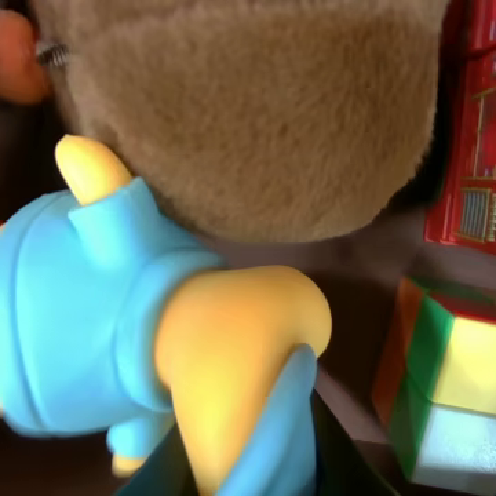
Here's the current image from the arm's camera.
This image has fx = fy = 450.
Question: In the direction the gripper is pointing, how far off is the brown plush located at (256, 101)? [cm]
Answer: 1.4 centimeters

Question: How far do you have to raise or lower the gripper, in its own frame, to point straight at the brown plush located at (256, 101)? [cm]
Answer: 6.1 centimeters up

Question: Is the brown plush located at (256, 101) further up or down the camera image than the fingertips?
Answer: Up

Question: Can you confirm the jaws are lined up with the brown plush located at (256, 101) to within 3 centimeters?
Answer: No

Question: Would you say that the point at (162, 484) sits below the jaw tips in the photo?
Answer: Yes

